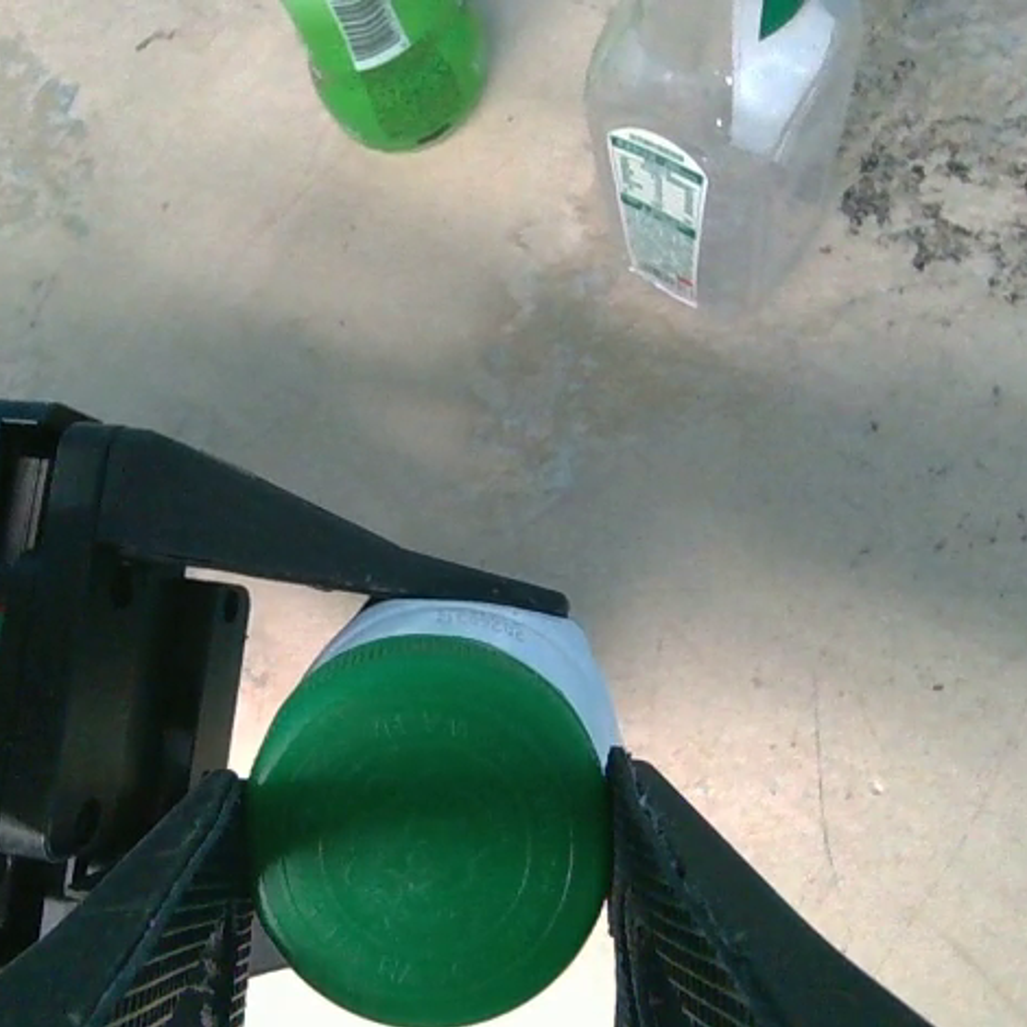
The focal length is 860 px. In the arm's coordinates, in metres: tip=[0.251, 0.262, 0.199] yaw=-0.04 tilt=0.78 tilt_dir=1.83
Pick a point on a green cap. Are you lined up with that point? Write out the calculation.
Green cap: at (429, 824)
Spot straight below the gripper: (430, 811)
Offset right in the image ~ 0.002 m
Offset up in the image ~ -0.001 m
Image right, in the arm's axes = (cos(yaw), sin(yaw)) = (cos(-0.04), sin(-0.04)) = (0.999, -0.040)
Image up, in the arm's axes = (-sin(yaw), cos(yaw)) = (0.040, 0.999)
Move = offset right * image right + offset up * image up = 0.002 * (0.999, -0.040) + (-0.001) * (0.040, 0.999) = (0.002, -0.001) m
Target = tip + move = (0.251, 0.262) + (0.002, -0.001) = (0.253, 0.261) m
Distance to move = sqrt(0.002**2 + (-0.001)**2) = 0.002 m
Lined up (within 0.02 m)? 0.002 < 0.02, so yes
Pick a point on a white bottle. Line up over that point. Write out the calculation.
White bottle: at (715, 97)
Spot straight below the gripper: (430, 811)
Offset right in the image ~ 0.047 m
Offset up in the image ~ 0.157 m
Image right, in the arm's axes = (cos(yaw), sin(yaw)) = (cos(-0.04), sin(-0.04)) = (0.999, -0.040)
Image up, in the arm's axes = (-sin(yaw), cos(yaw)) = (0.040, 0.999)
Move = offset right * image right + offset up * image up = 0.047 * (0.999, -0.040) + 0.157 * (0.040, 0.999) = (0.053, 0.155) m
Target = tip + move = (0.251, 0.262) + (0.053, 0.155) = (0.304, 0.417) m
Distance to move = sqrt(0.053**2 + 0.155**2) = 0.164 m
Lined up before the move (within 0.02 m)? 0.164 >= 0.02, so no
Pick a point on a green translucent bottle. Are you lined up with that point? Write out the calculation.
Green translucent bottle: at (396, 64)
Spot straight below the gripper: (430, 811)
Offset right in the image ~ -0.053 m
Offset up in the image ~ 0.243 m
Image right, in the arm's axes = (cos(yaw), sin(yaw)) = (cos(-0.04), sin(-0.04)) = (0.999, -0.040)
Image up, in the arm's axes = (-sin(yaw), cos(yaw)) = (0.040, 0.999)
Move = offset right * image right + offset up * image up = -0.053 * (0.999, -0.040) + 0.243 * (0.040, 0.999) = (-0.043, 0.245) m
Target = tip + move = (0.251, 0.262) + (-0.043, 0.245) = (0.208, 0.507) m
Distance to move = sqrt((-0.043)**2 + 0.245**2) = 0.249 m
Lined up (within 0.02 m)? 0.249 >= 0.02, so no
